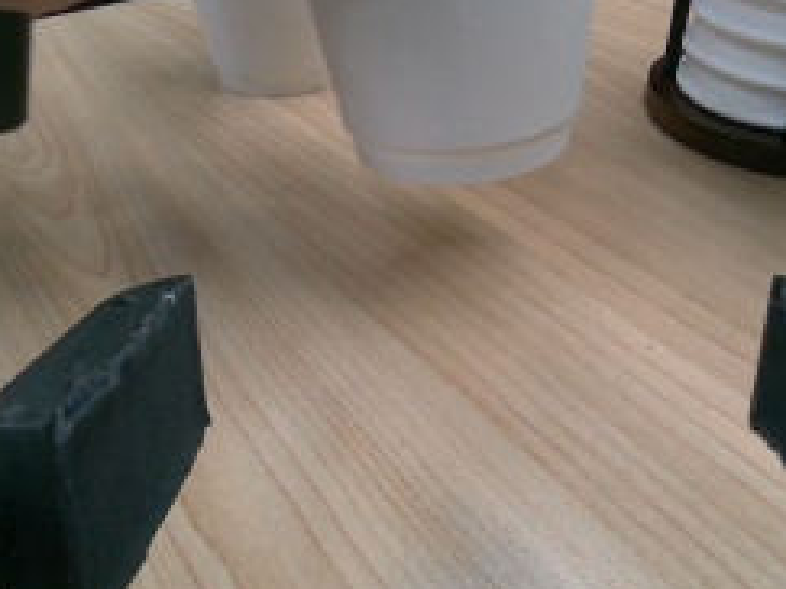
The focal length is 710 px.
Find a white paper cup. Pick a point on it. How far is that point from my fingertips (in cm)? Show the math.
Where the fingertips would meet: pixel (471, 311), depth ≈ 11.2 cm
White paper cup: pixel (454, 24), depth ≈ 15.2 cm
Forward = object depth - fingertip depth = 15.2 - 11.2 = 4.0 cm
Right of the fingertips ≈ 0.0 cm
Down from the fingertips ≈ -6.0 cm
Straight-line distance = √(forward² + right² + down²) = √(4.0² + 0.0² + (-6.0)²) = 7.2 cm
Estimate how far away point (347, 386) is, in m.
0.17
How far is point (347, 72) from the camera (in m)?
0.17
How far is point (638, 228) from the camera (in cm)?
22.8
